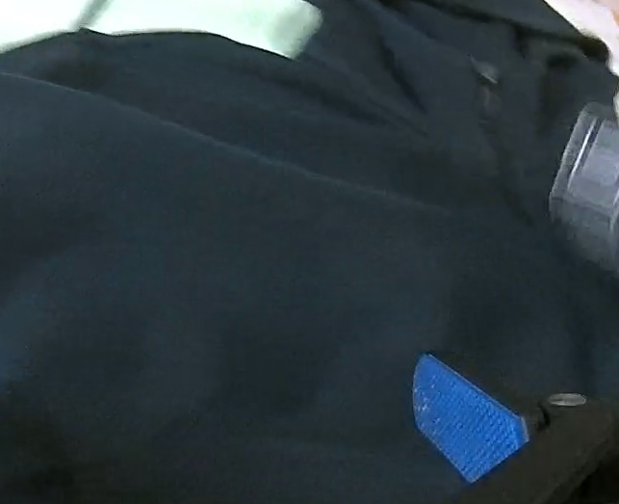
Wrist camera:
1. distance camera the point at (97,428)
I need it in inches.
about 6.1 in
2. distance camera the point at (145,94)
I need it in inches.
about 9.8 in
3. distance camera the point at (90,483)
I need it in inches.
about 5.8 in
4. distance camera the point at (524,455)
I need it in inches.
about 3.4 in
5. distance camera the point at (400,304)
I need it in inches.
about 8.8 in
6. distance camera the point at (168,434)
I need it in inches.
about 6.4 in
